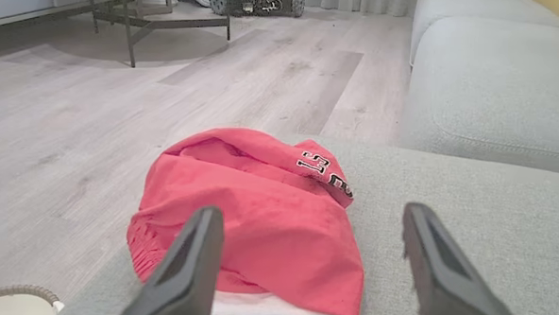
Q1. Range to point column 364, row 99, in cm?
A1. Maybe 185.9 centimetres.

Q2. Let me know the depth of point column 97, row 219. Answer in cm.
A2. Estimated at 104.8 centimetres.

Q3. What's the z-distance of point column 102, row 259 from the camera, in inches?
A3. I'd estimate 36.5 inches.

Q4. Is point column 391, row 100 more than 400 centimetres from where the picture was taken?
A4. no

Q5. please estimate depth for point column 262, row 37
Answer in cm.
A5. It's 278.5 centimetres away.

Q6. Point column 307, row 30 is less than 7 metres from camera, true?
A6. yes

